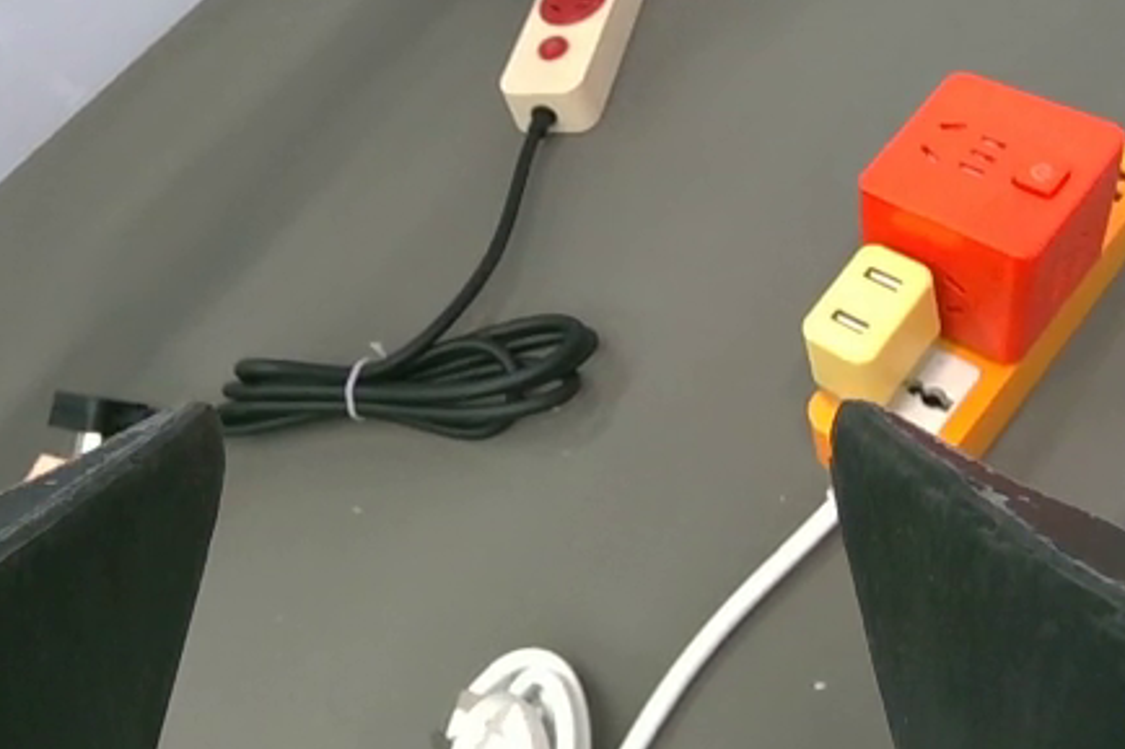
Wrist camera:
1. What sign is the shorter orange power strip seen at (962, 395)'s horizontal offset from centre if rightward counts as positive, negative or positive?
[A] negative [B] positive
B
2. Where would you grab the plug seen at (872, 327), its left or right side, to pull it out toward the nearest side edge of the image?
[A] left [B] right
B
